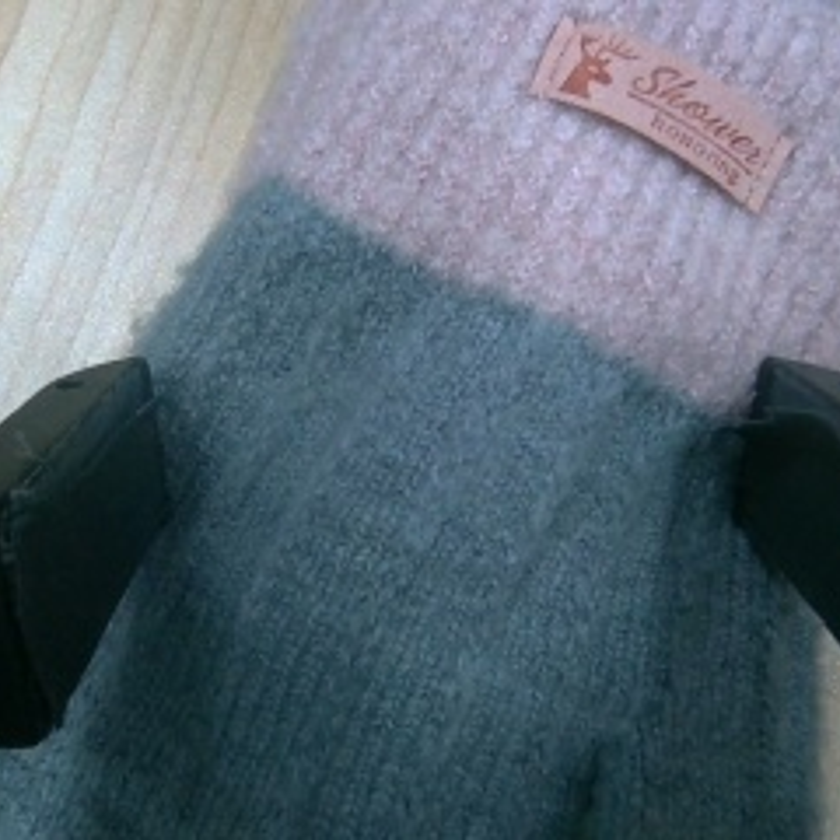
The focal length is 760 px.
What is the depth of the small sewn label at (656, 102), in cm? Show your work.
Physical span: about 3.7 cm
Edge pixels: (551, 46), (782, 170)
Apparent span = sqrt((782 - 551)^2 + (170 - 46)^2) = 262 px
Distance = focal length * physical span / apparent span = 760 * 3.7 / 262 = 10.7 cm
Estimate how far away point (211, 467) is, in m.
0.10
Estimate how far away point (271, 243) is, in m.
0.10
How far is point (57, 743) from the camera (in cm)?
9.2
